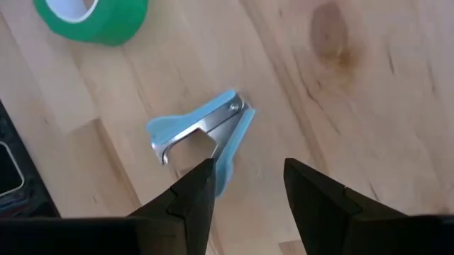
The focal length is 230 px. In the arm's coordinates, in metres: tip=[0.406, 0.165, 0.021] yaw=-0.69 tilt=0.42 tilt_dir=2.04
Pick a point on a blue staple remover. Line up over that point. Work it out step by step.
Blue staple remover: pixel (221, 119)
Spot straight below the gripper: (266, 151)
Gap right in the picture ≈ -0.022 m
Gap up in the picture ≈ 0.019 m
Picture right, in the arm's axes = (cos(yaw), sin(yaw)) = (cos(-0.69), sin(-0.69)) = (0.771, -0.637)
Picture up, in the arm's axes = (-sin(yaw), cos(yaw)) = (0.637, 0.771)
Move = gap right × picture right + gap up × picture up = -0.022 × (0.771, -0.637) + 0.019 × (0.637, 0.771) = (-0.005, 0.029) m
Target = tip + move = (0.406, 0.165) + (-0.005, 0.029) = (0.401, 0.194) m
Distance to move = √((-0.005)² + 0.029²) = 0.029 m
Already lined up (within 0.02 m)? 0.029 ≥ 0.02, so no
